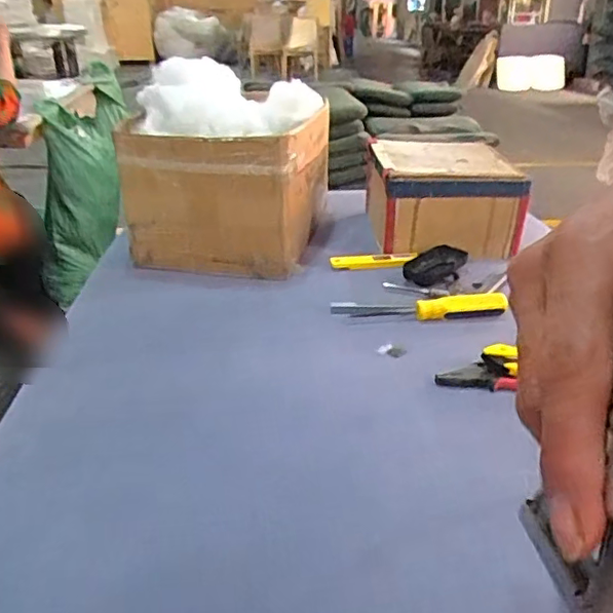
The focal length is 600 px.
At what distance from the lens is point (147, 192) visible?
33.38 inches

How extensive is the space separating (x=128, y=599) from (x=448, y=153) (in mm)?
809

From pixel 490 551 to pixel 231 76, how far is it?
0.744 meters

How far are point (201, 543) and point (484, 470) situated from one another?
0.240 m

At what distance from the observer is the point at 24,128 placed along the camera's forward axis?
79.96 inches

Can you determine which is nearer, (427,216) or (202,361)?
(202,361)

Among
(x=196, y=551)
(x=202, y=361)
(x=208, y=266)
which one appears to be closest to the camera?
(x=196, y=551)

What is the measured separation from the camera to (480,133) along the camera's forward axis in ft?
7.892

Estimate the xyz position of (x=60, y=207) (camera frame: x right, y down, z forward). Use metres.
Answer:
(-0.916, -0.366, 2.274)

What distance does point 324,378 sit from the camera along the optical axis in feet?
2.065

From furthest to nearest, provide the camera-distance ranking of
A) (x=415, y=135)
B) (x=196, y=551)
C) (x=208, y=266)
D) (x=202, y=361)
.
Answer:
1. (x=415, y=135)
2. (x=208, y=266)
3. (x=202, y=361)
4. (x=196, y=551)

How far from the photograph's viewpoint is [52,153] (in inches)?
85.22

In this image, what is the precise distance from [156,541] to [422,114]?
7.954ft

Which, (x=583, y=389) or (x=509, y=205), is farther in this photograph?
(x=509, y=205)

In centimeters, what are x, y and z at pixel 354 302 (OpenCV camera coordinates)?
(6.2, -0.5, 77.6)

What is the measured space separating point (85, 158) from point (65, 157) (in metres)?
0.074

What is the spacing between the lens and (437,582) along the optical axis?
0.410m

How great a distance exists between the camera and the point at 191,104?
859 millimetres

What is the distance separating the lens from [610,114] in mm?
2330

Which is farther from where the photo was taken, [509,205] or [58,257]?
[58,257]

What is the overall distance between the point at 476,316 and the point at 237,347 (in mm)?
300

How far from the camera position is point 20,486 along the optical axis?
0.504 metres

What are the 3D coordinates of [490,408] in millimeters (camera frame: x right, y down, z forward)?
(181, 100, 590)
